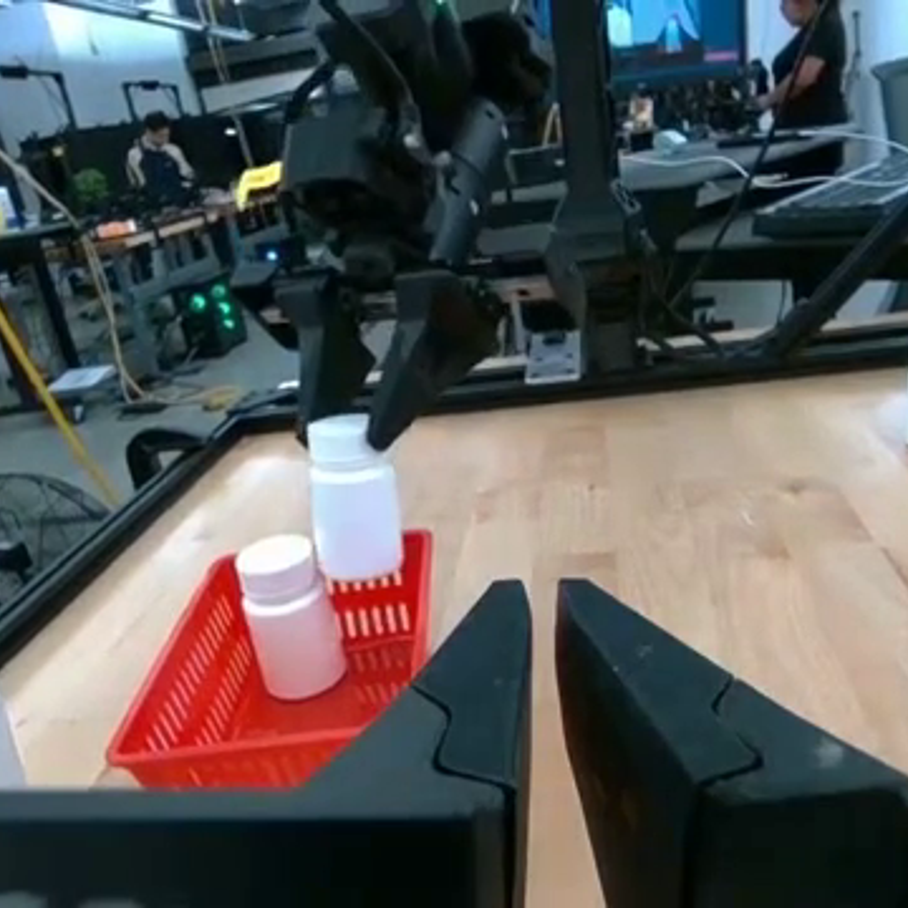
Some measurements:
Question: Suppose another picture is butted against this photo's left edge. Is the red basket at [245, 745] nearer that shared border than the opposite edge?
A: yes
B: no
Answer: A

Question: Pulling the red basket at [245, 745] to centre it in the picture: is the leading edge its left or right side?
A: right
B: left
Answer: A

